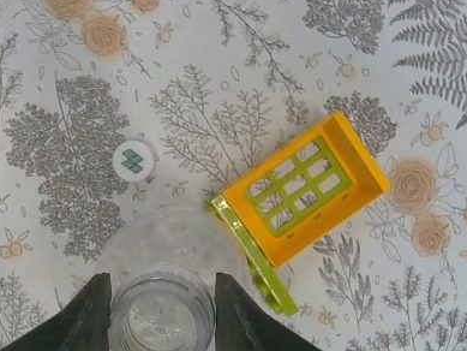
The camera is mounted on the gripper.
the bottle @ x=167, y=340-the white cap @ x=133, y=156 closer to camera: The bottle
the white cap @ x=133, y=156 aperture needed: 28 millimeters
